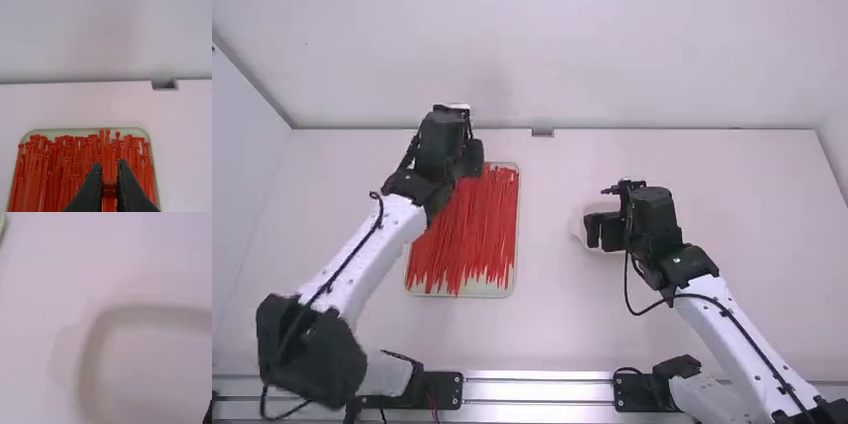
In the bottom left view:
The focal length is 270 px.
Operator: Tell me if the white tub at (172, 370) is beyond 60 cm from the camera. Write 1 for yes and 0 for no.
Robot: 0
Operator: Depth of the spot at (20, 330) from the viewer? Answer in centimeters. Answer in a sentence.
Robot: The spot at (20, 330) is at a depth of 31.4 cm.
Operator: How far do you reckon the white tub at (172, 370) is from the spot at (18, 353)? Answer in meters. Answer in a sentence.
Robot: The distance from the white tub at (172, 370) to the spot at (18, 353) is 0.170 m.
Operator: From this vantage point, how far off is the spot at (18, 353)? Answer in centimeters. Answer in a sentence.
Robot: Looking through the camera, the spot at (18, 353) is about 30.4 cm away.
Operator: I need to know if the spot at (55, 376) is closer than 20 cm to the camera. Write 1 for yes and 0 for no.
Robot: 0
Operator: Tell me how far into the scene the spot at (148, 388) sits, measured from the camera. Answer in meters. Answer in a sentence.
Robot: The depth of the spot at (148, 388) is 0.277 m.
